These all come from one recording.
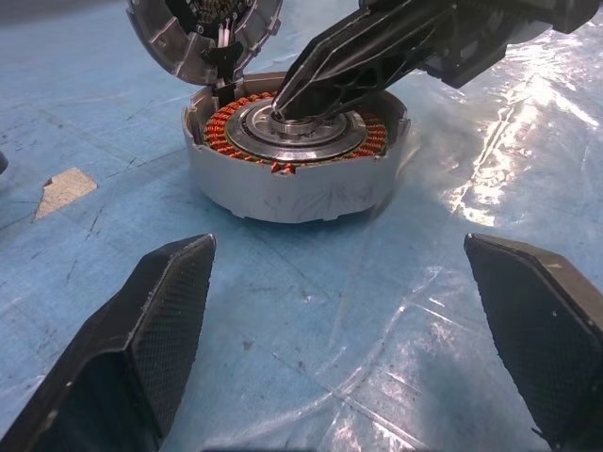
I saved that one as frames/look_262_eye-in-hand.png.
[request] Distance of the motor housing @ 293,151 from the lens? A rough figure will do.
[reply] Around 14 cm.
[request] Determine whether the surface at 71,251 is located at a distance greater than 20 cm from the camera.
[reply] No.
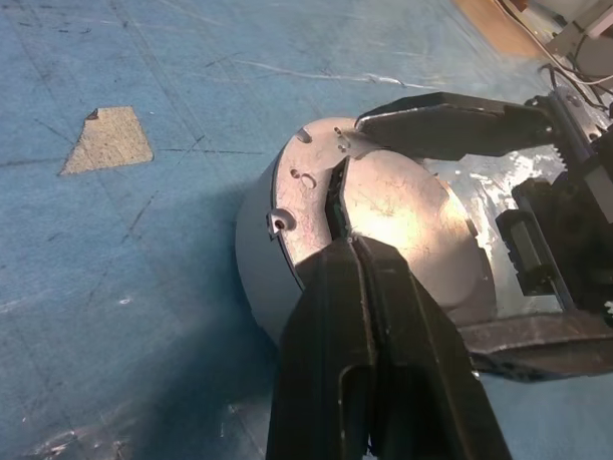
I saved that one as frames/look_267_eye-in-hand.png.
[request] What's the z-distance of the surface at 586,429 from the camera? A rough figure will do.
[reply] Around 20 cm.
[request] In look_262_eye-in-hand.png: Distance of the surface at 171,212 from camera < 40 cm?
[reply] Yes.
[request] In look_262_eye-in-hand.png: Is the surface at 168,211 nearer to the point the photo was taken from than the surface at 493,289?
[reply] No.
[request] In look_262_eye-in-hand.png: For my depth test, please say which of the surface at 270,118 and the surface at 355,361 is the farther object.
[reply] The surface at 270,118.
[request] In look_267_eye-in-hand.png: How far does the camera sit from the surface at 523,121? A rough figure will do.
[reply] Around 15 cm.
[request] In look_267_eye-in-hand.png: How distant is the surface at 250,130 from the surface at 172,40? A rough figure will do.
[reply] Around 5 cm.
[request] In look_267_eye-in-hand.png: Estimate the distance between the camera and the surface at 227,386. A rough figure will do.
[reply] Around 11 cm.
